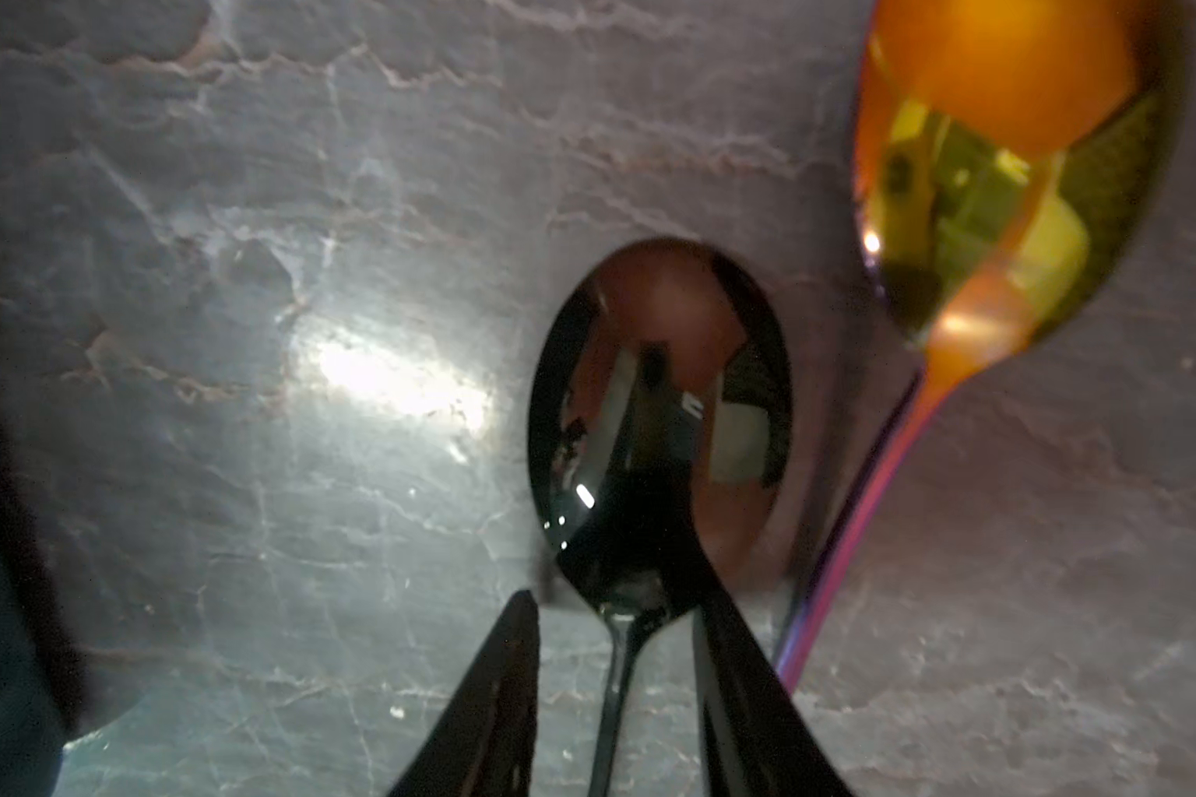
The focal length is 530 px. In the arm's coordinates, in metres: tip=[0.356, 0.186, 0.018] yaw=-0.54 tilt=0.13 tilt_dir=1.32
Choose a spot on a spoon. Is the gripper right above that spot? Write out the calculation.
Spoon: at (1021, 93)
Where the gripper would land: (619, 595)
Gap right in the picture ≈ 0.045 m
Gap up in the picture ≈ 0.083 m
Picture right, in the arm's axes = (cos(yaw), sin(yaw)) = (cos(-0.54), sin(-0.54)) = (0.858, -0.514)
Picture up, in the arm's axes = (-sin(yaw), cos(yaw)) = (0.514, 0.858)
Move = gap right × picture right + gap up × picture up = 0.045 × (0.858, -0.514) + 0.083 × (0.514, 0.858) = (0.081, 0.048) m
New position = tip + move = (0.356, 0.186) + (0.081, 0.048) = (0.437, 0.234) m
Distance to move = √(0.081² + 0.048²) = 0.094 m
Lined up (within 0.02 m)? 0.094 ≥ 0.02, so no
